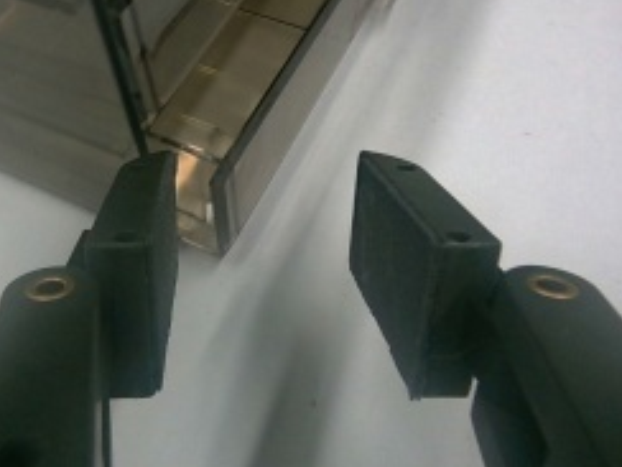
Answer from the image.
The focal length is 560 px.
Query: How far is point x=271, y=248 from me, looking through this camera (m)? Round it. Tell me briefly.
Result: From where the picture was taken, point x=271, y=248 is about 0.14m away.
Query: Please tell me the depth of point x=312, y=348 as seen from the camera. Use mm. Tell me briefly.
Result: The distance from the camera to point x=312, y=348 is 124mm.
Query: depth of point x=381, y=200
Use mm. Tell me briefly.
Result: The camera sees point x=381, y=200 at a depth of 93mm.
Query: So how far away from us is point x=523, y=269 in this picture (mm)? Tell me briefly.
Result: The range from the camera to point x=523, y=269 is 80mm.
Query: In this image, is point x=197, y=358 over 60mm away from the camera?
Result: Yes
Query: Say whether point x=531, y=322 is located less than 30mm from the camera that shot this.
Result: No
